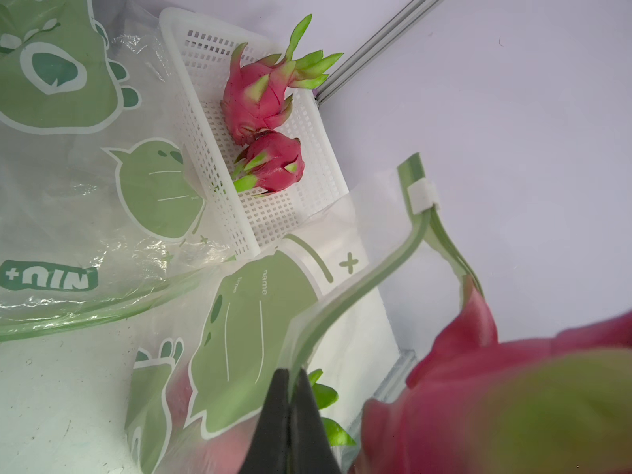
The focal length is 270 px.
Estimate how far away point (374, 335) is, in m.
0.630
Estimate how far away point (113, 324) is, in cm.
28.9
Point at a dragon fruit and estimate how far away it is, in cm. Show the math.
Pixel: (270, 162)
Edge pixels: (235, 161), (302, 160)
Apparent size = √((302 − 235)² + (161 − 160)²) = 67 px
Physical size ≈ 10.8 cm
Depth = focal length × physical size / apparent size = 270 × 10.8 / 67 = 43.5 cm
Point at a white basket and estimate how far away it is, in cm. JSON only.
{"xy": [202, 40], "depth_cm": 38.0}
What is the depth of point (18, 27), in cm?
20.7
